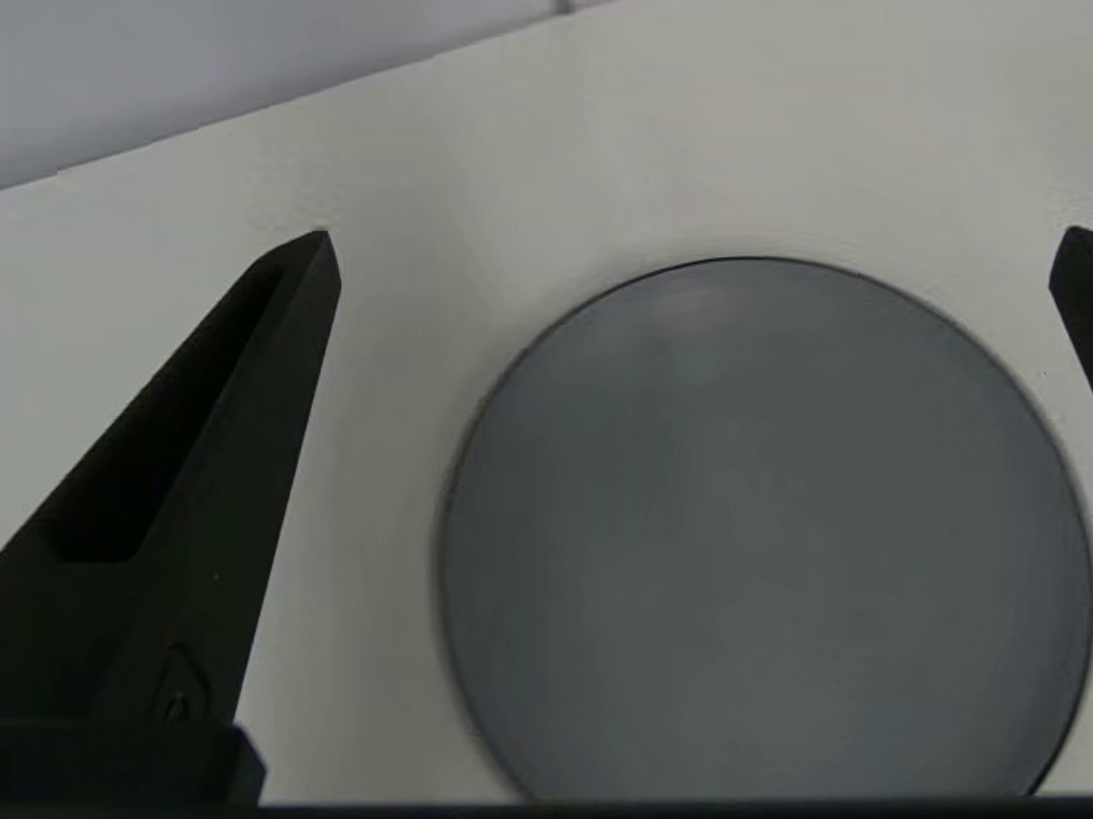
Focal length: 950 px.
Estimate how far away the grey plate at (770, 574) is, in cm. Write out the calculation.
Physical size ≈ 22.3 cm
Edge pixels: (444, 532), (1082, 524)
Size in the image = √((1082 − 444)² + (532 − 524)²) = 638 px
Distance from the camera = focal length × physical size / size in the image = 950 × 22.3 / 638 = 33.2 cm
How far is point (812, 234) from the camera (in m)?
0.415
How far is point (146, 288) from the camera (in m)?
0.441
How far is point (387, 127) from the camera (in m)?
0.474
